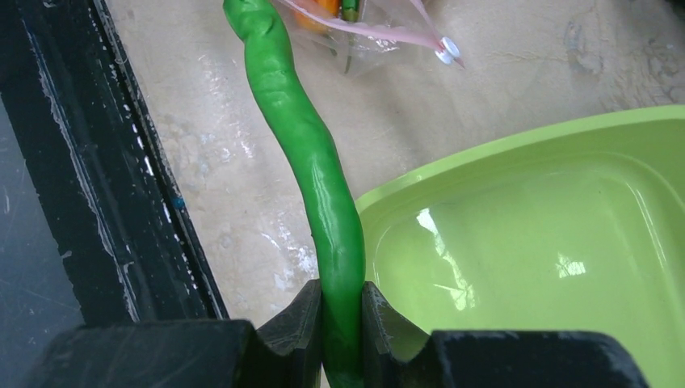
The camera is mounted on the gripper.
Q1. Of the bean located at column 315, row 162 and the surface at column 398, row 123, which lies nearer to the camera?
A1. The bean located at column 315, row 162 is nearer the lens.

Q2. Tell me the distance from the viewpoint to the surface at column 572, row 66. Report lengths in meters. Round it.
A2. 0.28 meters, roughly.

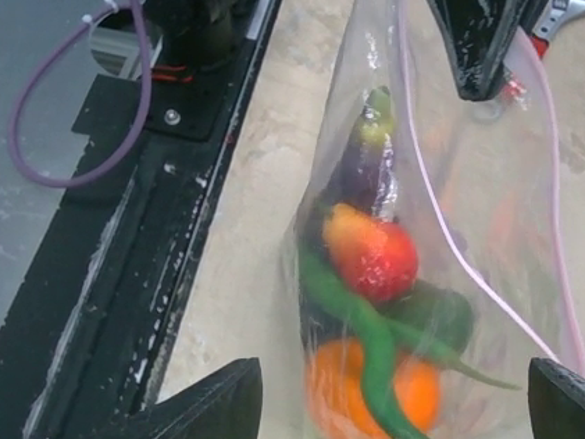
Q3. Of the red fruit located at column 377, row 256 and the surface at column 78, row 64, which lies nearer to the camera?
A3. The red fruit located at column 377, row 256 is nearer the lens.

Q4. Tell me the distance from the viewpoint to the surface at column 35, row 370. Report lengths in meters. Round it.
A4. 0.49 meters, roughly.

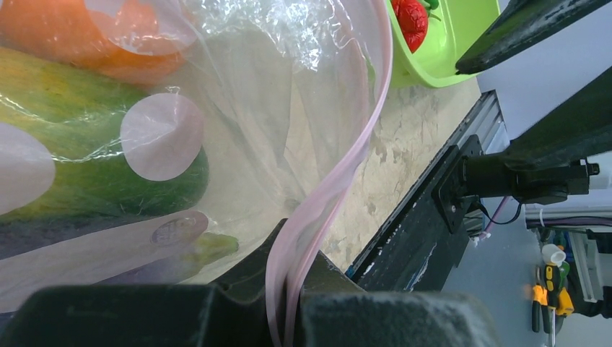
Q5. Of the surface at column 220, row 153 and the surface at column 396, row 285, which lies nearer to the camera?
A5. The surface at column 220, row 153 is nearer the lens.

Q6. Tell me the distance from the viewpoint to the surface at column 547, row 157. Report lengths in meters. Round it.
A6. 0.10 meters, roughly.

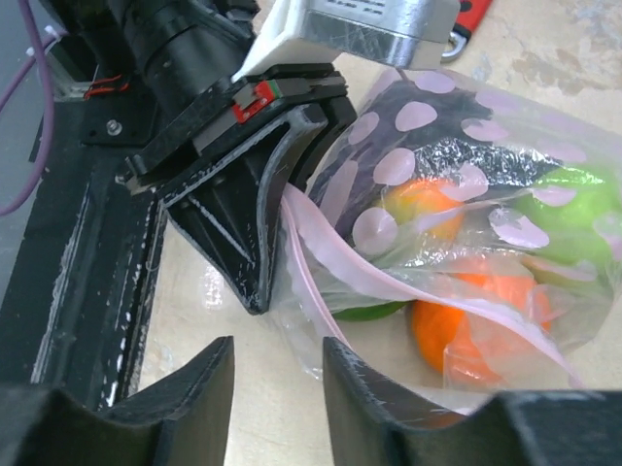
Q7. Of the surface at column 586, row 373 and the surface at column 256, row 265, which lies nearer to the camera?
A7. The surface at column 256, row 265 is nearer the lens.

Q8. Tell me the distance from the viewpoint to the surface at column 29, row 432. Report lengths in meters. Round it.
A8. 0.03 meters, roughly.

